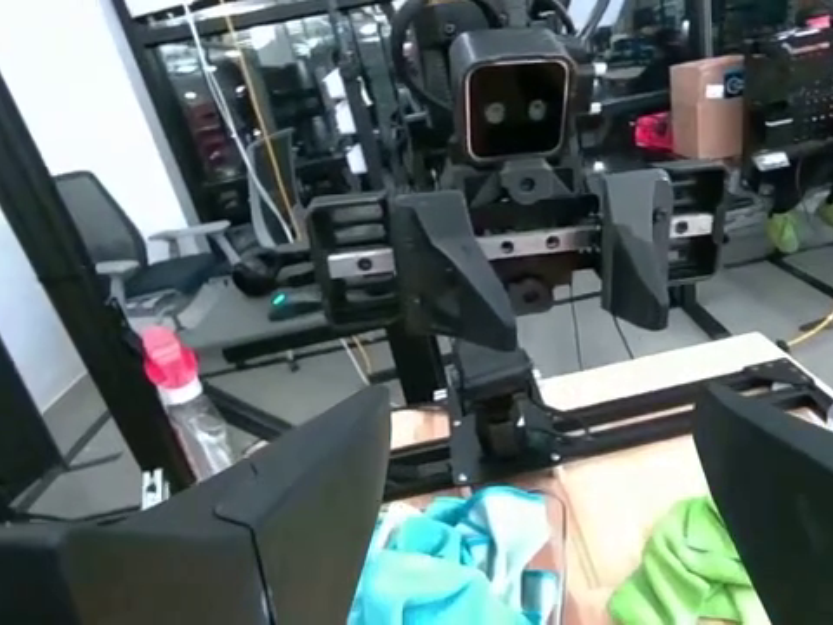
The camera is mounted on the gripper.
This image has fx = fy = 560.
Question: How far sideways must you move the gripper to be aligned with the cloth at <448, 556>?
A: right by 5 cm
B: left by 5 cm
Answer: B

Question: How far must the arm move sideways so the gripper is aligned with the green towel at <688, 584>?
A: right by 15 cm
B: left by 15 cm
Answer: A

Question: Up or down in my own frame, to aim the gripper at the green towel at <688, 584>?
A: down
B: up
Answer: A

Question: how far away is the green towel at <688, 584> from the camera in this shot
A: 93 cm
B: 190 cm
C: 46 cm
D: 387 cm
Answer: C

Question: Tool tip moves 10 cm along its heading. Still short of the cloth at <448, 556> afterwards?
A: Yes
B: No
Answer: A

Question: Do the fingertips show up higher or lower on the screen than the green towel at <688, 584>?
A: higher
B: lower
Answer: A

